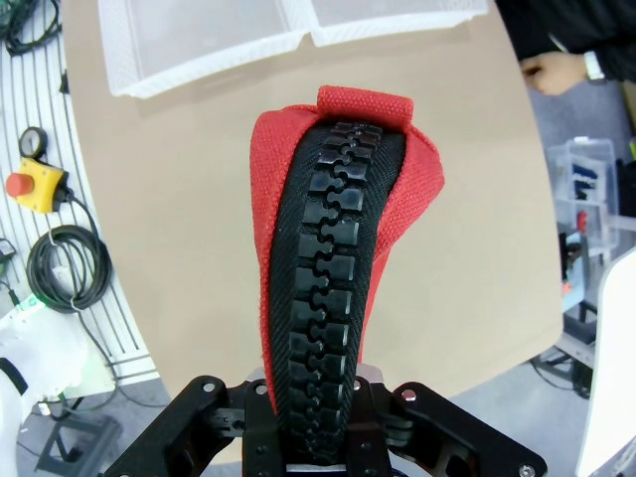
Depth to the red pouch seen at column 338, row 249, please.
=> That's 7.2 cm.
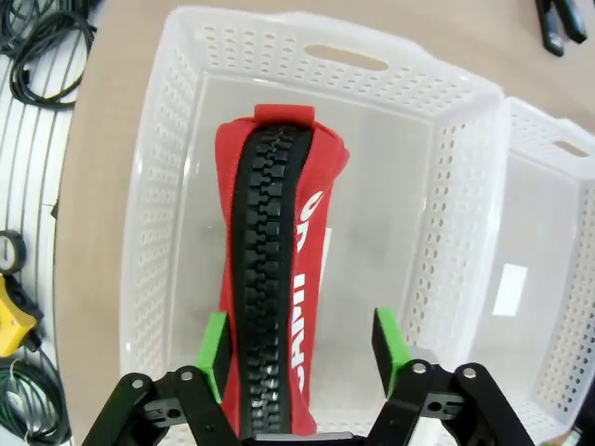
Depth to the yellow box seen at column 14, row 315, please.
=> That's 29.7 cm.
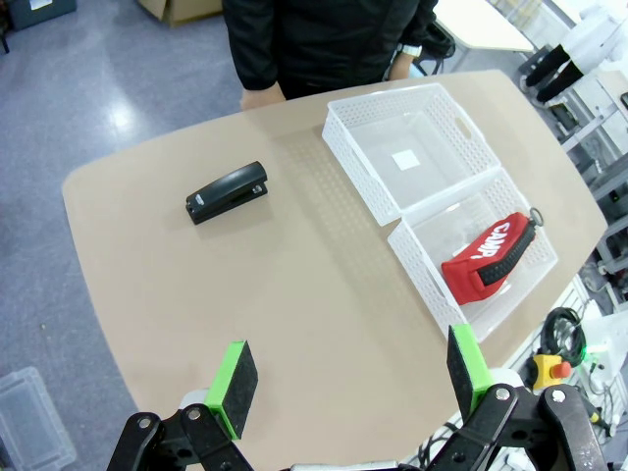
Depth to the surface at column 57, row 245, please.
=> That's 119.6 cm.
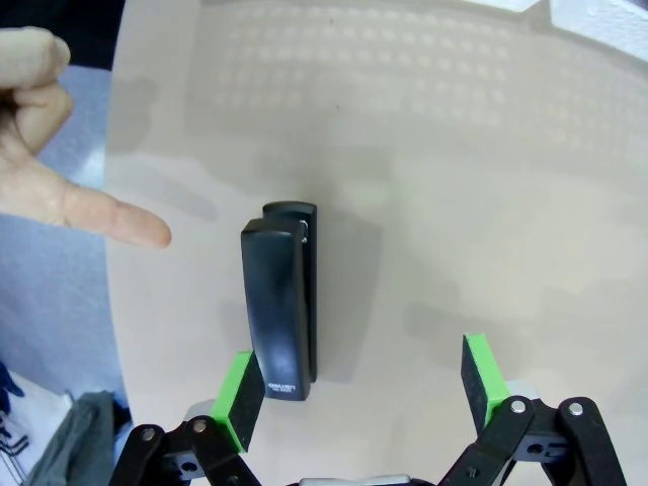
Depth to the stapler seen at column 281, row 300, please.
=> That's 18.3 cm.
